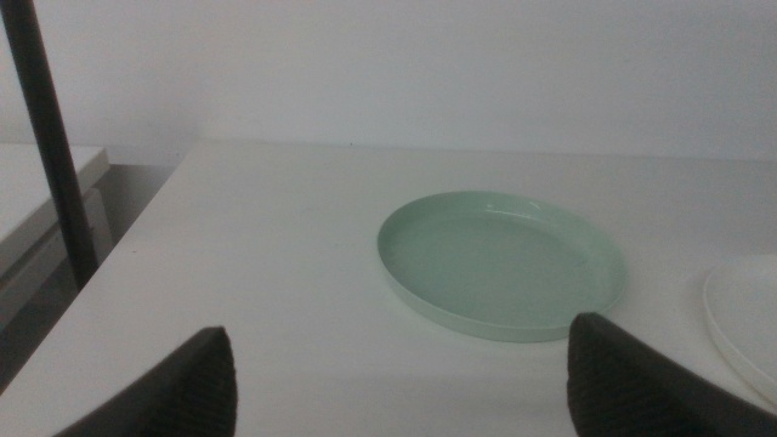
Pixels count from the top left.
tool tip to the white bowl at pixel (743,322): 354 millimetres
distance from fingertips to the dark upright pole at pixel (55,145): 353 millimetres
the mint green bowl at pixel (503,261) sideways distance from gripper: 86 millimetres to the right
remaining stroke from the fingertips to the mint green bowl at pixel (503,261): 289 millimetres
